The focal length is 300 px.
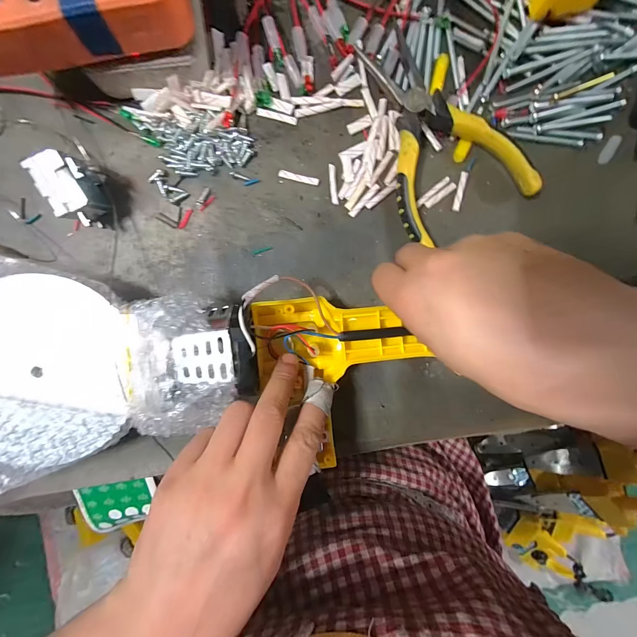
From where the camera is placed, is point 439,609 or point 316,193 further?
point 316,193

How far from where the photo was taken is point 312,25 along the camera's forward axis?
21.2cm

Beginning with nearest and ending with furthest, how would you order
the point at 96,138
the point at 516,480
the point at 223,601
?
the point at 223,601
the point at 96,138
the point at 516,480

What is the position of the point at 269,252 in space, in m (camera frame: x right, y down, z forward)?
(-0.036, -0.048, 0.223)

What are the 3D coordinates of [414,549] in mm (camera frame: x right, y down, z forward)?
(69, 166, 218)

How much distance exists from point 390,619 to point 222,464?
0.379 feet

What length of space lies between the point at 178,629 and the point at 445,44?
1.222 feet

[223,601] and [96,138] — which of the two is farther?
[96,138]

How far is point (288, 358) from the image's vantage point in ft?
0.67

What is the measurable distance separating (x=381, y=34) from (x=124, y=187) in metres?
0.21

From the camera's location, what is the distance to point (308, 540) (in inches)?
8.87

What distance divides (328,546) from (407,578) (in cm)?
5.4

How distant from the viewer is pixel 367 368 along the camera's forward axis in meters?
0.23

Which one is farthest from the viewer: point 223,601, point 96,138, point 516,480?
point 516,480

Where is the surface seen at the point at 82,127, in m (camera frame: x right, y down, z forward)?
(-0.166, -0.134, 0.214)

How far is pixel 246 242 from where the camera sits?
0.727 feet

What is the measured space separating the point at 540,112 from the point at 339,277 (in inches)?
7.18

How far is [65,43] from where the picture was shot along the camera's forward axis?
162 mm

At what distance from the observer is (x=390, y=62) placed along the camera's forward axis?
0.703ft

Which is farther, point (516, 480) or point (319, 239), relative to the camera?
point (516, 480)

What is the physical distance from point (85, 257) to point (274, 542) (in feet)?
0.74

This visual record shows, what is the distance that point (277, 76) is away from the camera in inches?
8.35

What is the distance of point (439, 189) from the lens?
222 millimetres
